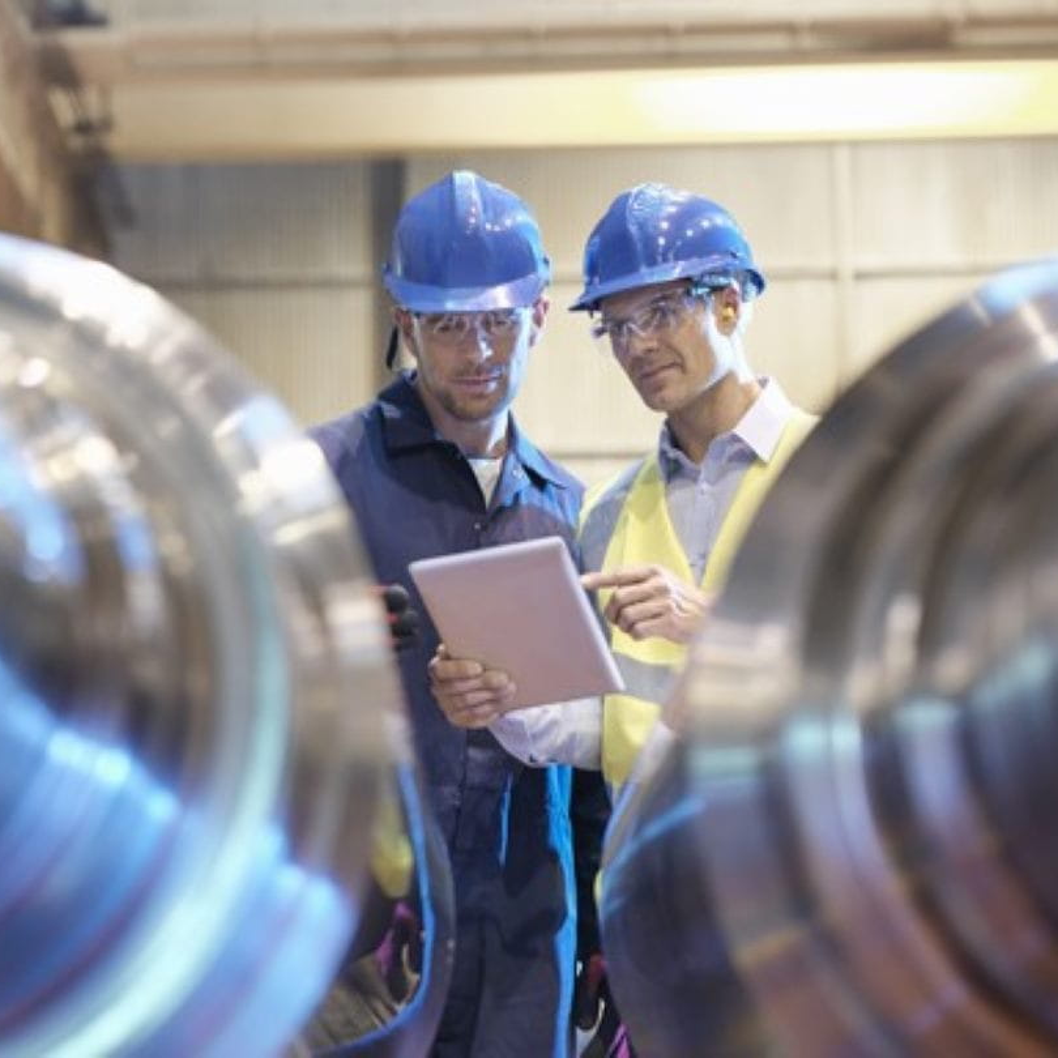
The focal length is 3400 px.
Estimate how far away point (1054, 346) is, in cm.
215.7
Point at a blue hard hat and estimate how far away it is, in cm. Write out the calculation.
Position in the image: (664, 246)
Opposite edges: (585, 251), (747, 239)
Span in the image = √((747 − 585)² + (251 − 239)²) = 162 px
Actual span ≈ 22.4 cm
Distance from the camera = focal length × actual span / span in the image = 3400 × 22.4 / 162 = 470.1 cm
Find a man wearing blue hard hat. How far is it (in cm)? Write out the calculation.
Position in the image: (692, 460)
Opposite edges: (619, 781), (698, 195)
Span in the image = √((698 − 619)² + (781 − 195)²) = 591 px
Actual span ≈ 80.3 cm
Distance from the camera = focal length × actual span / span in the image = 3400 × 80.3 / 591 = 462.0 cm
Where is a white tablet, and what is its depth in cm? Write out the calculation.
Position in the image: (521, 618)
Opposite edges: (421, 559), (623, 687)
Span in the image = √((623 − 421)² + (687 − 559)²) = 239 px
Actual span ≈ 28.1 cm
Distance from the camera = focal length × actual span / span in the image = 3400 × 28.1 / 239 = 399.7 cm
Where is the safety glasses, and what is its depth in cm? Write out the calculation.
Position in the image: (472, 324)
Opposite edges: (416, 327), (525, 323)
Span in the image = √((525 − 416)² + (327 − 323)²) = 109 px
Actual span ≈ 14.8 cm
Distance from the camera = focal length × actual span / span in the image = 3400 × 14.8 / 109 = 461.7 cm
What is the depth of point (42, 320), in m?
2.26
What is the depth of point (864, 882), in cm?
212.7
